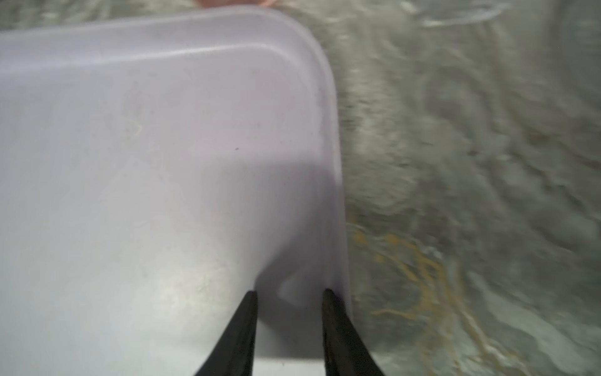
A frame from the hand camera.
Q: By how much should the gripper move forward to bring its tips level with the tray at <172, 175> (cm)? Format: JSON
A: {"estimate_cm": 2.5}
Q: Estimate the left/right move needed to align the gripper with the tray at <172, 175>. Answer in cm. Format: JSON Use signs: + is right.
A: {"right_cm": -5.6}
